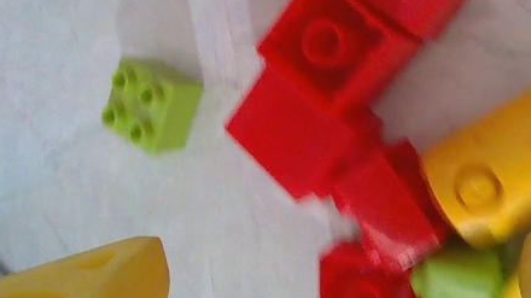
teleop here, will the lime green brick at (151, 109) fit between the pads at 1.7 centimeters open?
No

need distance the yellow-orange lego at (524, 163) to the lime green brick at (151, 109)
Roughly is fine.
Around 14 centimeters

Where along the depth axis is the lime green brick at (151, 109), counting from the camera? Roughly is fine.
Around 19 centimeters

